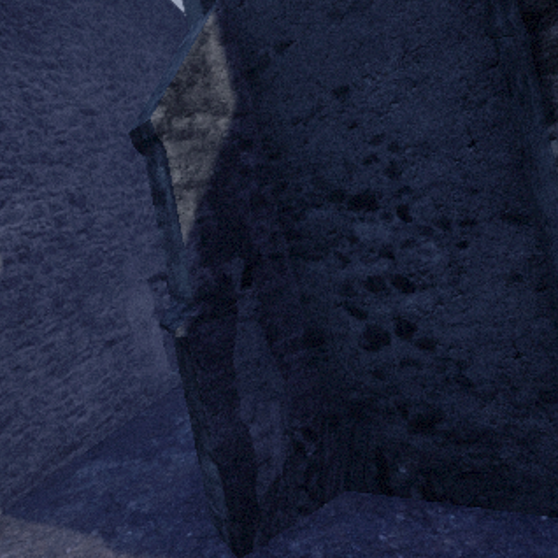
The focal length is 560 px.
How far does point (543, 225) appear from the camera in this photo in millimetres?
4181

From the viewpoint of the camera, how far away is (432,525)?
5328mm

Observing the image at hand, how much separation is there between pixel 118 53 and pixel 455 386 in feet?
27.2

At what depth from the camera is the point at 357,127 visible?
490 cm

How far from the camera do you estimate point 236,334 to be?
5359 millimetres

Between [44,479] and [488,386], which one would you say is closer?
[488,386]

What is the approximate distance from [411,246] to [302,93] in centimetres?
170

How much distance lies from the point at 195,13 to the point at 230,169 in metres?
2.44

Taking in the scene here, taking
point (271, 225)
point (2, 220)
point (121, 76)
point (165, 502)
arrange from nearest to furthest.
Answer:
point (271, 225), point (165, 502), point (2, 220), point (121, 76)

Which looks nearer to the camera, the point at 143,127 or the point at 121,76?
the point at 143,127

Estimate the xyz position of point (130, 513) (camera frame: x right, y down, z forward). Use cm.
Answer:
(-171, 263, 665)

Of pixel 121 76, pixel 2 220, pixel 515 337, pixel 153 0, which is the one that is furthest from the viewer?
pixel 153 0

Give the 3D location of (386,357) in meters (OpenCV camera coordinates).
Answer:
(1.00, 0.70, 5.43)

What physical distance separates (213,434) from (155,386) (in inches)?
196

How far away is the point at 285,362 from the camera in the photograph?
5661mm

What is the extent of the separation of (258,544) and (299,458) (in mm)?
844

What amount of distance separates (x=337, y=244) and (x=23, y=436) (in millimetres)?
5227

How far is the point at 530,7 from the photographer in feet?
10.3

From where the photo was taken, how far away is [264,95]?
207 inches

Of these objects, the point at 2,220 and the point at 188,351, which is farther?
the point at 2,220

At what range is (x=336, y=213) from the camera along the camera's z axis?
5253mm

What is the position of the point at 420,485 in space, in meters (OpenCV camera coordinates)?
(1.33, 1.92, 5.66)

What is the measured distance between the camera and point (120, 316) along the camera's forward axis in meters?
9.40
